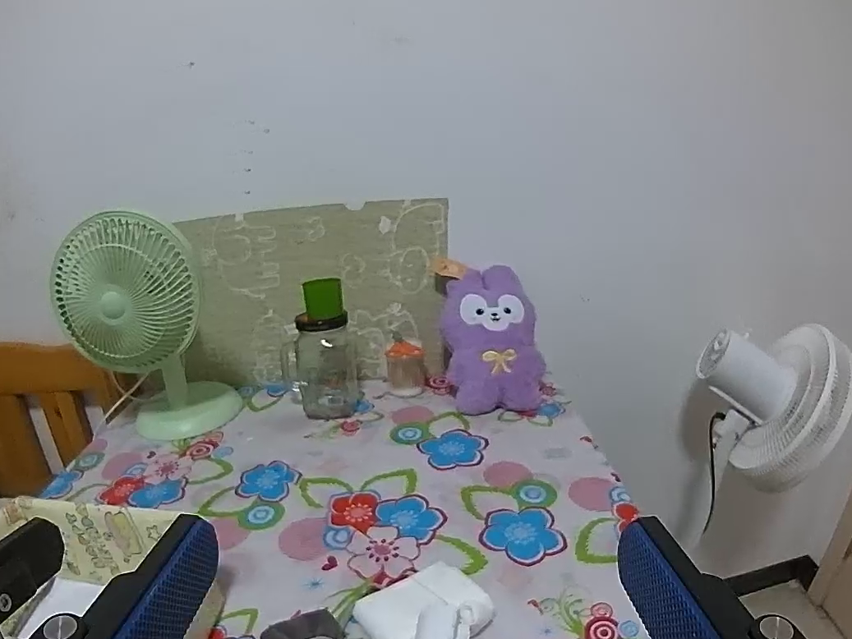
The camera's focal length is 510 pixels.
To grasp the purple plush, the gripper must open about 0.12 metres.
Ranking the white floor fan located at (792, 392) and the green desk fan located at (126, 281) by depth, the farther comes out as the white floor fan.
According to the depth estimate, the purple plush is 0.69 metres from the camera.
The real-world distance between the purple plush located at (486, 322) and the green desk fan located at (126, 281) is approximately 0.47 metres.
